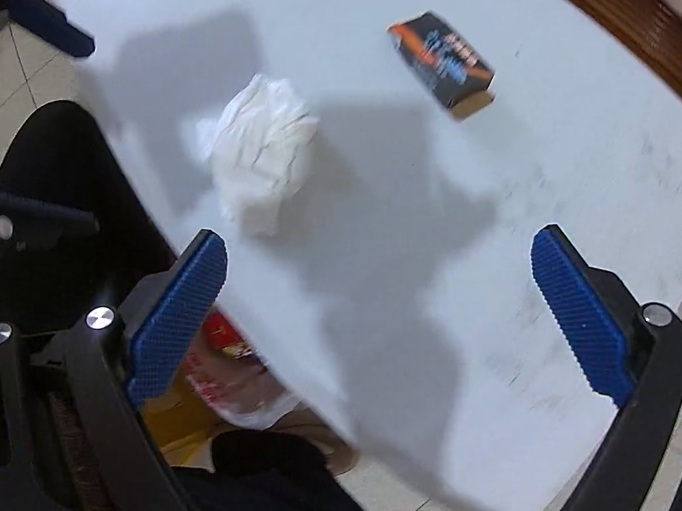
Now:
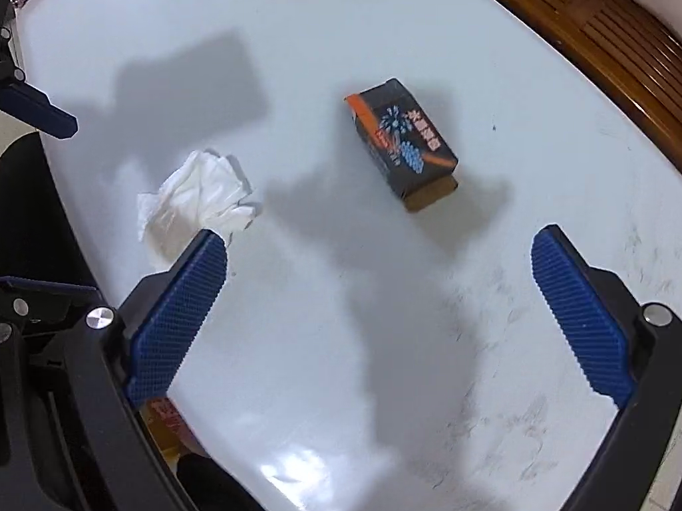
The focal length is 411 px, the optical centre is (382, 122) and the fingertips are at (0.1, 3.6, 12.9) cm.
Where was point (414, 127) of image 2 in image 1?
[453, 47]
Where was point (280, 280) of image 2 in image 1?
[343, 186]
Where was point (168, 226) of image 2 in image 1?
[238, 139]
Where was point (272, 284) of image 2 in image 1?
[336, 190]
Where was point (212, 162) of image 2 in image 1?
[274, 85]
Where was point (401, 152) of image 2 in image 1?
[445, 67]
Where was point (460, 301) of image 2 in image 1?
[509, 195]
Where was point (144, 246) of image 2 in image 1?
[210, 162]
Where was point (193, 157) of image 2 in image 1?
[255, 81]
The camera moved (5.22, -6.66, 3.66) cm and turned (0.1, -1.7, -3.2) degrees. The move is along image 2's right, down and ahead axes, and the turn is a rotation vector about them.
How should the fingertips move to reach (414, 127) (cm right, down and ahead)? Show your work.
Same point in image 1: (453, 47)
Lens distortion: small
Without the rotation = (453, 47) rotated by (-0.1, 1.7, 3.2) degrees = (470, 52)
Disparity in y = 52 - 127 = -75 px
Pixels from centre = 52 - 122 = -70 px
Depth = (focal length × move down - pixels from centre × move ahead) / disparity = (411 × (-6.66) - (-70) × 3.66) / (-75) = (-2737.26 - (-256.2)) / (-75) = -2481.06 / (-75) = 33.1 cm
Right of the camera = (x - centre x) × depth / focal length = (414 - 382) × 33.1 / 411 = 2.6 cm
Down from the camera = (y - centre y) × depth / focal length = (127 - 122) × 33.1 / 411 = 0.4 cm
Offset = (right, down, depth) - fingertips = (2.6, 0.4, 33.1) - (0.1, 3.6, 12.9) = (2.5, -3.2, 20.2) cm
If I closed now, would that point be between the fingertips? no
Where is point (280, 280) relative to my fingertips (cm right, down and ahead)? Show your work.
Same point in image 1: (343, 186)
Lens distortion: too large to triangulate
Depth by eye ≈ 27.7 cm
Right of the camera ≈ -7.5 cm
Down from the camera ≈ 11.5 cm
Offset = (right, down, depth) - fingertips = (-7.5, 11.5, 27.7) - (0.1, 3.6, 12.9) = (-7.6, 7.9, 14.8) cm
If I closed now, would that point be between the fingertips? no
